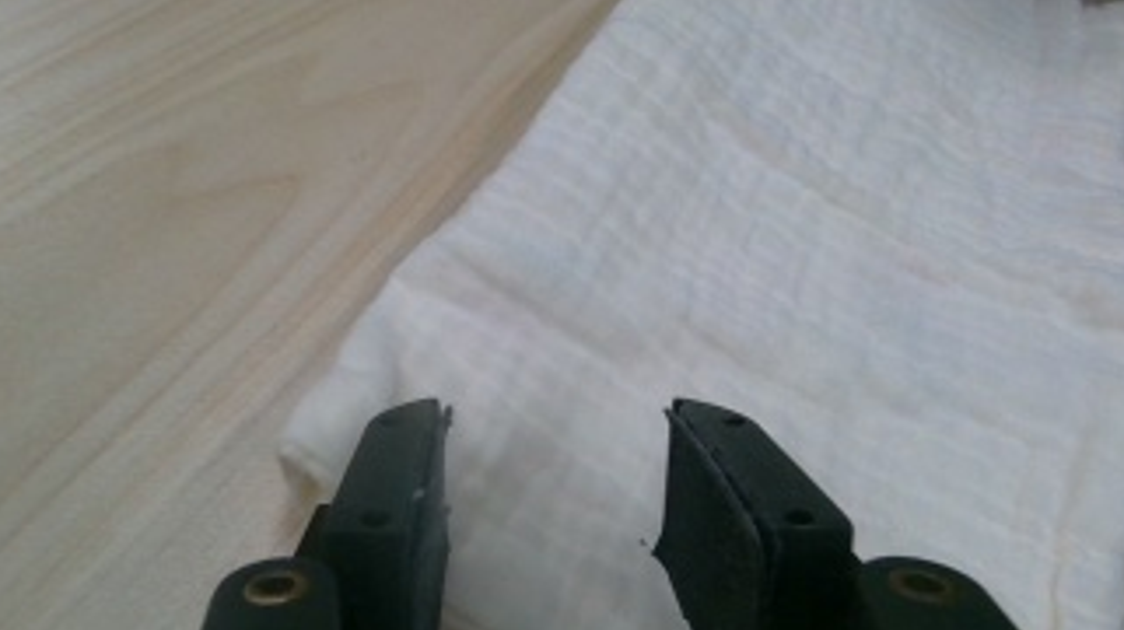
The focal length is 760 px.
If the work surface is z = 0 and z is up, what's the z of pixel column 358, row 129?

Relative to the work surface, the height of pixel column 358, row 129 is 0.0 centimetres.

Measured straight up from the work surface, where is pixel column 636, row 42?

Relative to the work surface, the height of pixel column 636, row 42 is 1.6 centimetres.

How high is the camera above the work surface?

The lens's height over the work surface is 11.7 centimetres.

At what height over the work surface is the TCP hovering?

The tool tip's height over the work surface is 1.9 centimetres.

